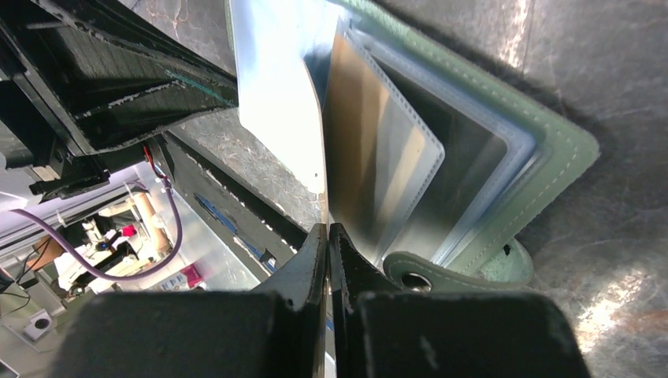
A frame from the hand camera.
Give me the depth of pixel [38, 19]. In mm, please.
About 125 mm.
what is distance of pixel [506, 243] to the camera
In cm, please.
11.0 cm or so.
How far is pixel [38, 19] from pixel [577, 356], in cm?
I'd say 17.9 cm.
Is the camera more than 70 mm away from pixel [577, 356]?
No
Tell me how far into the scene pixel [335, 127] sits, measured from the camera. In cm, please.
Maybe 13.5 cm.
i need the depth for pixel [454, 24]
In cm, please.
The depth is 9.2 cm.
